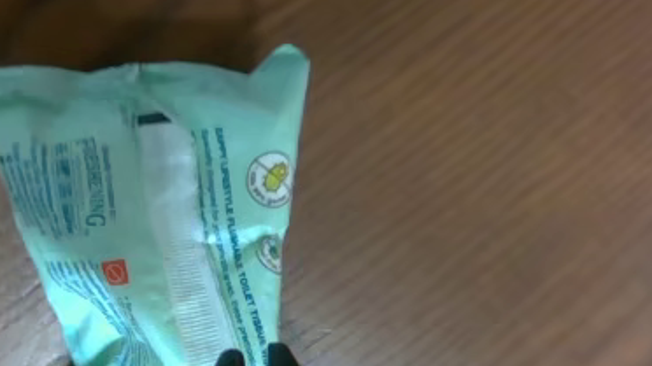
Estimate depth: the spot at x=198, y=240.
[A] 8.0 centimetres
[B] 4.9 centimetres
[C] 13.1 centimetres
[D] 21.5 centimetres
C
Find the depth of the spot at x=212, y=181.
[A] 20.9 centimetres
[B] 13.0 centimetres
B
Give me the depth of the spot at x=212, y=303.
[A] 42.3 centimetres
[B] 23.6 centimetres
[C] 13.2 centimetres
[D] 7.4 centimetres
C
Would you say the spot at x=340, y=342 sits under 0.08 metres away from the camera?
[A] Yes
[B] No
B
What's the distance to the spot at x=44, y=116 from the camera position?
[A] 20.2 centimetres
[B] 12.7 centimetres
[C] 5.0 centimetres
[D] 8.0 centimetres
B
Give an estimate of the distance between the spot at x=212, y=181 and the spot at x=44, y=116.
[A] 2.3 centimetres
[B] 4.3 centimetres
B
